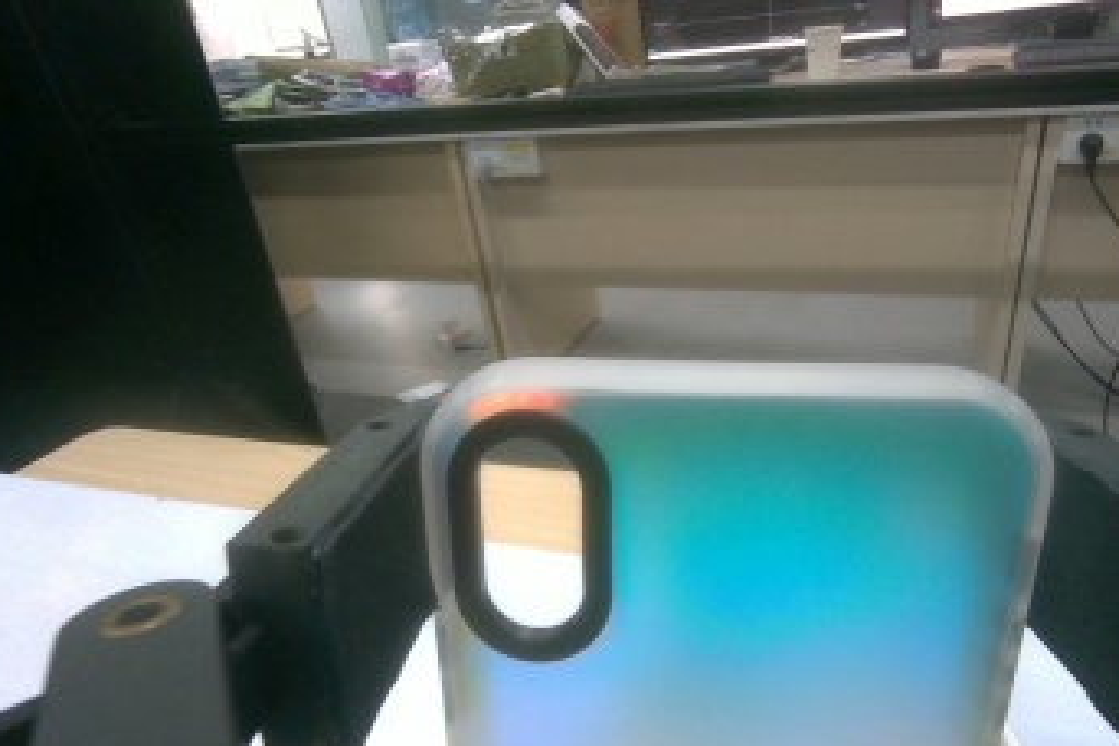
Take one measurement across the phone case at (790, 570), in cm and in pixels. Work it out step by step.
Real size ≈ 6.3 cm
Edge pixels: (433, 570), (1035, 570)
Size in the image = 1035 - 433 = 602 px
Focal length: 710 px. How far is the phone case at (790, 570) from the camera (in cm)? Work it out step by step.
Depth = focal length × real size / size in the image = 710 × 6.3 / 602 = 7.4 cm
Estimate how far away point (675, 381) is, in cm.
6.9
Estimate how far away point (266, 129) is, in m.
1.425
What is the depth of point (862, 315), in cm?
218.8
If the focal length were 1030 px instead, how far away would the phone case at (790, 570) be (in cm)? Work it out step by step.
Depth = focal length × real size / size in the image = 1030 × 6.3 / 602 = 10.8 cm
